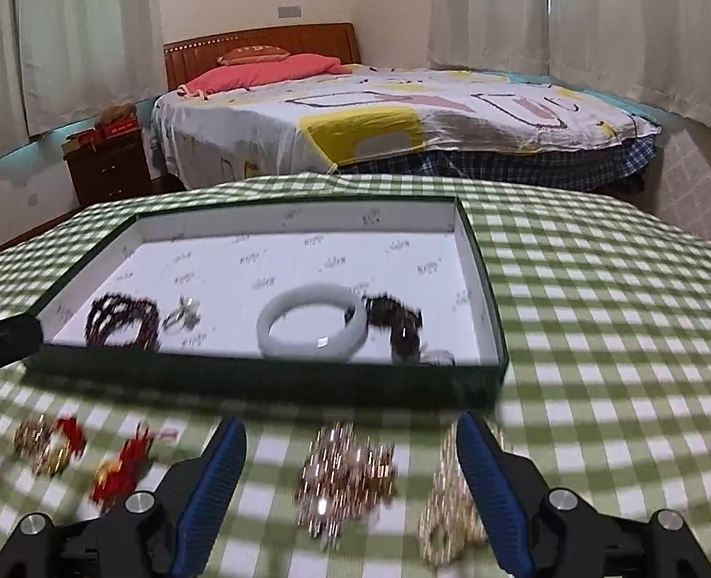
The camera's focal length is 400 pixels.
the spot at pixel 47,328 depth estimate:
10 in
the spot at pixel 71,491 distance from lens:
6 in
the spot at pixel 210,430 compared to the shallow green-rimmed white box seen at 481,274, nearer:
The spot at pixel 210,430
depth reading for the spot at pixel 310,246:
14 in
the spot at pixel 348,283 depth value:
11 in
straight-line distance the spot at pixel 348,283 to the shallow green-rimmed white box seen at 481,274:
4 in
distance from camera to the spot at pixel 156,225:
15 in
